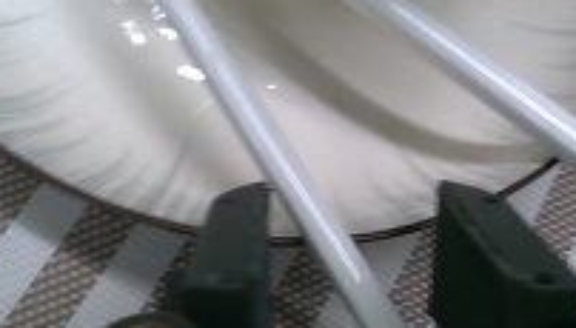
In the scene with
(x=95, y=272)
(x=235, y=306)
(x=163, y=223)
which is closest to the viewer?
(x=235, y=306)

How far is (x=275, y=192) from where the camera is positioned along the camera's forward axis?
0.330ft

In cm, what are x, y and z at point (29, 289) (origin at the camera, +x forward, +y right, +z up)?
(13.2, -5.5, -2.7)

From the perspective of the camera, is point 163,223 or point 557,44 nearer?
point 163,223

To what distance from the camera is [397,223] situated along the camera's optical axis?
0.094 meters

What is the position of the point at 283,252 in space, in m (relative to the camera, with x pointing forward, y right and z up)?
(0.140, -0.001, -0.020)

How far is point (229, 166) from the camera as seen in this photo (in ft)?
0.437

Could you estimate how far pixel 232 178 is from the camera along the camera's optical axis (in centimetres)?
13.1

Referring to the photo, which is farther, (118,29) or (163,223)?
(118,29)

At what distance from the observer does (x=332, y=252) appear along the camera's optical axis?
0.094m

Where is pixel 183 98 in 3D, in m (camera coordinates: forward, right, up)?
(0.140, -0.023, 0.014)

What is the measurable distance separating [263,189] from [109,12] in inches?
2.75

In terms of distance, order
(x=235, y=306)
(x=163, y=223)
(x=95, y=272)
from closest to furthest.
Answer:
(x=235, y=306), (x=163, y=223), (x=95, y=272)

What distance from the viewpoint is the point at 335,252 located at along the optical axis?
94mm

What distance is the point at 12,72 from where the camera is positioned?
0.130 metres

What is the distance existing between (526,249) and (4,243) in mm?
108

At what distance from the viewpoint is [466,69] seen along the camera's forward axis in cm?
12.4

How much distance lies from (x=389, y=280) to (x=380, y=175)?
1.02 inches

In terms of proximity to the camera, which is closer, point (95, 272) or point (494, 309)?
point (494, 309)

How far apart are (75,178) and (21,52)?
4.0cm

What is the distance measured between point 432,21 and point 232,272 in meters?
0.077

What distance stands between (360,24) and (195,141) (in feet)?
0.163

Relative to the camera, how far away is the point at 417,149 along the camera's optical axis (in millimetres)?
138
